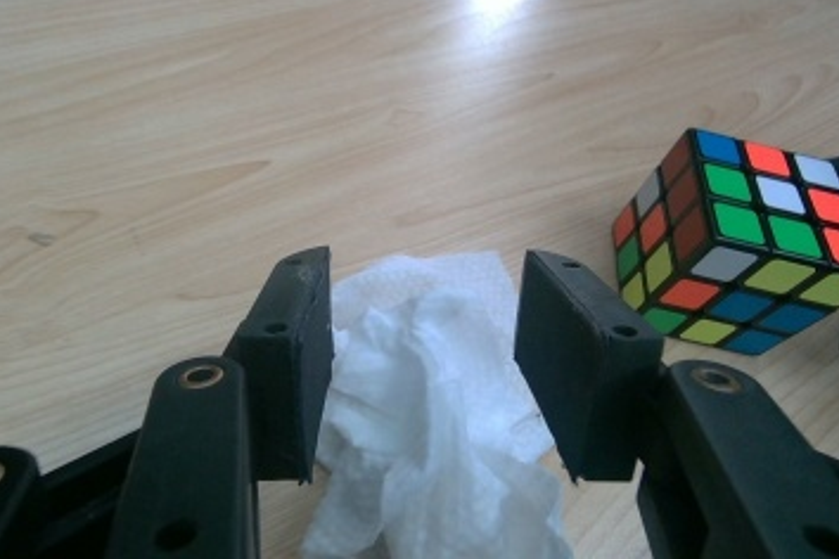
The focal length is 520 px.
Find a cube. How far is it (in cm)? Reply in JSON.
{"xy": [747, 256], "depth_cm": 15.9}
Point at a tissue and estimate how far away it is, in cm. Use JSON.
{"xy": [415, 313], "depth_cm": 18.2}
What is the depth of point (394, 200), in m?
0.224
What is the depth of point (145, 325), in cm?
17.7
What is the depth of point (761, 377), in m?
0.197
